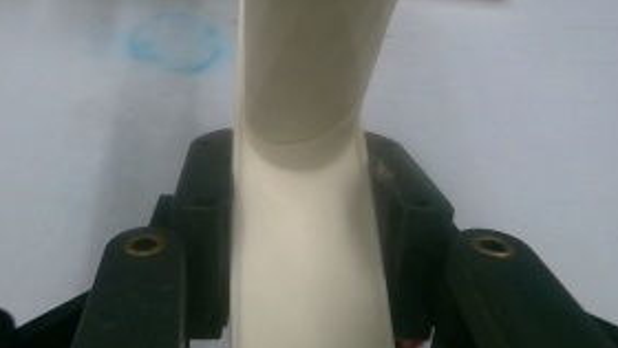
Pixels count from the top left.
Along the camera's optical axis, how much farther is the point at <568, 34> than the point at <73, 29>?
~0.061 m
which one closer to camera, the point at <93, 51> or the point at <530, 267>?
the point at <530, 267>
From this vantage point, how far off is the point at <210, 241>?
~0.079 m
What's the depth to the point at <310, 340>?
~0.077 m
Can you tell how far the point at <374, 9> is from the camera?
~0.077 m
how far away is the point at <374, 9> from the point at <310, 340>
~0.053 m
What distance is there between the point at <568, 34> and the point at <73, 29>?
~0.282 m
